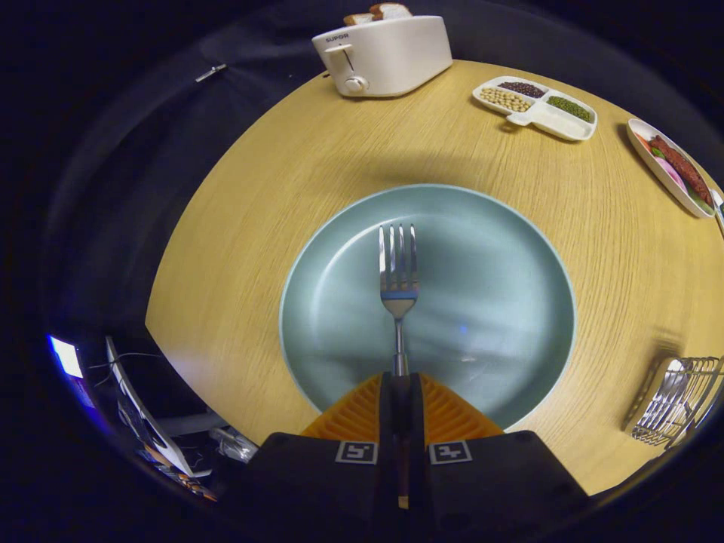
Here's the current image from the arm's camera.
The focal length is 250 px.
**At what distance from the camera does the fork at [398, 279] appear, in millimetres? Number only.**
166

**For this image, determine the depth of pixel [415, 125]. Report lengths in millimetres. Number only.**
232

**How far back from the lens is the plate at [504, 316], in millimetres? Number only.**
144

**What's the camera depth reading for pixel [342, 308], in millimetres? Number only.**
181

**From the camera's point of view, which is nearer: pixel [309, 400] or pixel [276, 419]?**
pixel [309, 400]

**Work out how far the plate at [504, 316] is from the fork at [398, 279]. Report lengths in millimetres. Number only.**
79

